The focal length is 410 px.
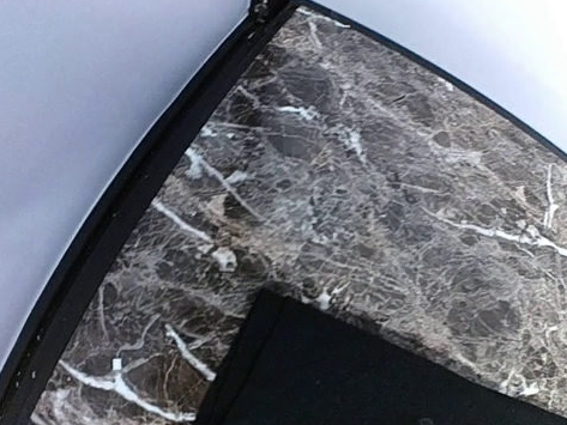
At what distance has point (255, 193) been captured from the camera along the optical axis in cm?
27.3

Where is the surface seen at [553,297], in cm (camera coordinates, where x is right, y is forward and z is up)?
(22.2, 28.3, -6.9)

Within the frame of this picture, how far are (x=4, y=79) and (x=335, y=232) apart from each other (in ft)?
0.704

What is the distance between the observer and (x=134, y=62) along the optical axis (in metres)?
0.253

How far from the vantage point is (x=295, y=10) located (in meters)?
0.347

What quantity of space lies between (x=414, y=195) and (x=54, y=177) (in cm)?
24.7

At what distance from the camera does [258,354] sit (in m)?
0.234

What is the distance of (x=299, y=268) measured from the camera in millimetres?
259

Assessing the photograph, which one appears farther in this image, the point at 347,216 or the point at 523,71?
the point at 523,71

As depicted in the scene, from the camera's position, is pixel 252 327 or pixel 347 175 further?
pixel 347 175

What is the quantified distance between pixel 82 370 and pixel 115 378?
22 mm

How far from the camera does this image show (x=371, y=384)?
9.32 inches

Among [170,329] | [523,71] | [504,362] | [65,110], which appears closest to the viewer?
[65,110]

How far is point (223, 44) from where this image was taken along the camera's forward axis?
0.375 meters

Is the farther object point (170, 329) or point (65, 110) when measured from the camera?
point (170, 329)

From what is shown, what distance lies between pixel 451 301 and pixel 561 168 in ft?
0.652

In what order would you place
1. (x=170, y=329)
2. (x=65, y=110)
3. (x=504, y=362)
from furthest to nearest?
(x=504, y=362), (x=170, y=329), (x=65, y=110)

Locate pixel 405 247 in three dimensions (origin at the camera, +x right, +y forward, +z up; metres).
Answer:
(0.085, 0.277, -0.024)

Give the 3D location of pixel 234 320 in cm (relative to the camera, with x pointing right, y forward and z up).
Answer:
(-3.0, 24.1, -6.5)

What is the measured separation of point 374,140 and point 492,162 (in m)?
0.110

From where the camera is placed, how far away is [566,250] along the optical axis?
0.992 feet

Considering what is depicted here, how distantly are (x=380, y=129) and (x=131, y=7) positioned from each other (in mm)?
201

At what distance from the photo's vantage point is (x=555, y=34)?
27.4cm
